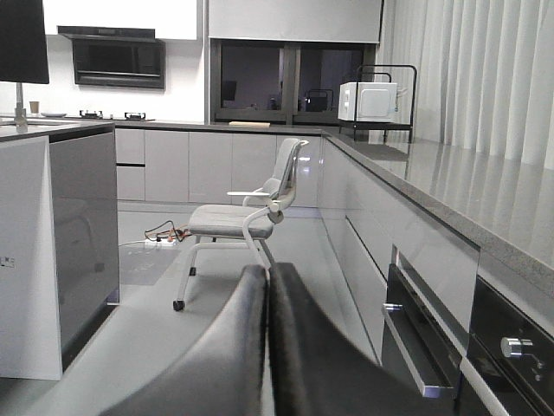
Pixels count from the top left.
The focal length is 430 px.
How far do you reckon pixel (359, 263) is from pixel (199, 287)?
[A] 0.39 meters
[B] 0.60 meters
[C] 0.25 meters
[D] 0.94 meters
=> D
closest to cam between pixel (442, 95) and pixel (359, 263)?
[A] pixel (359, 263)
[B] pixel (442, 95)
=> A
How far do you reckon pixel (38, 75) is from pixel (462, 137)?
[A] 3.53 meters
[B] 2.03 meters
[C] 10.69 meters
[D] 6.15 meters
=> B
Estimate depth: pixel (199, 287).
[A] 0.76 meters
[B] 4.30 meters
[C] 1.35 meters
[D] 2.41 meters
=> D
Depth to pixel (462, 137), please.
[A] 3.75 meters
[B] 2.34 meters
[C] 0.91 meters
[D] 1.46 meters
=> B
How far away does pixel (38, 75) sit from the point where this was shot?
[A] 2.70 meters
[B] 1.43 meters
=> B
Would you say pixel (166, 276) sits under 4 meters away from the camera?
[A] No
[B] Yes
=> B
What depth would a depth sensor at the camera report for pixel (162, 189)?
[A] 8.59 meters
[B] 4.03 meters
=> B
